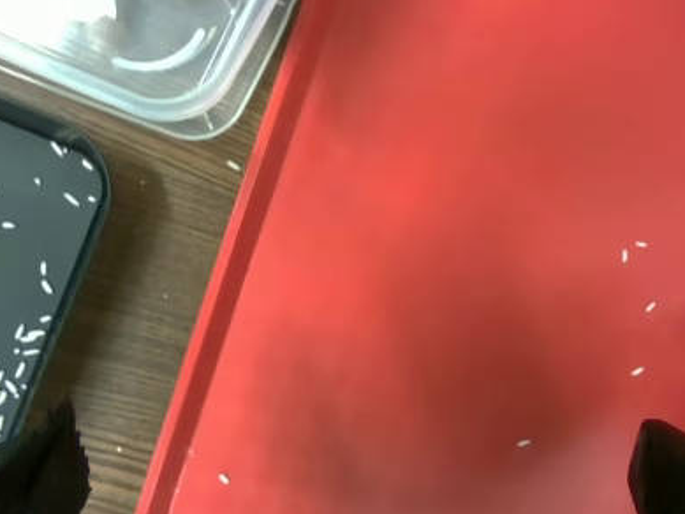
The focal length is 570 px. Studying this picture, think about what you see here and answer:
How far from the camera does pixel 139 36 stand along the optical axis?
23.1 cm

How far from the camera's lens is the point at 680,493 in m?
0.080

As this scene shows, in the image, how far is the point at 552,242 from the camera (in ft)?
0.939

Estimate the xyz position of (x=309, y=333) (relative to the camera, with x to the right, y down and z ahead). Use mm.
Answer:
(-15, 35, 266)

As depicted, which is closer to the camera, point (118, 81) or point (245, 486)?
point (118, 81)

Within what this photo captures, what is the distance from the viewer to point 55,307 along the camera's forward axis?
0.241 meters

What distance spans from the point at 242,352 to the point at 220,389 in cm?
1.9

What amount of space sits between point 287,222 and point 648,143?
19.2 cm

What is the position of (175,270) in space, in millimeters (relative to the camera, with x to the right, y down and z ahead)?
(-73, 6, 253)

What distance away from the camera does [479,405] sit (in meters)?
0.290

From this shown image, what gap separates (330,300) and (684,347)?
8.02 inches

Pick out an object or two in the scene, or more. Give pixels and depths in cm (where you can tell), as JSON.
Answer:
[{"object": "black tray", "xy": [4, 194], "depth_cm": 23.1}, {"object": "clear tub", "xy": [147, 80]}]

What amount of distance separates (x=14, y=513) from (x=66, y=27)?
20.3 centimetres

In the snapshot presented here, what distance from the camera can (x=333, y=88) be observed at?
9.99 inches

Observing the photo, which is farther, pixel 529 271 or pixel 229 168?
pixel 529 271

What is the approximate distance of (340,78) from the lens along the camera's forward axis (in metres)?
0.254

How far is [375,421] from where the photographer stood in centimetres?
27.9
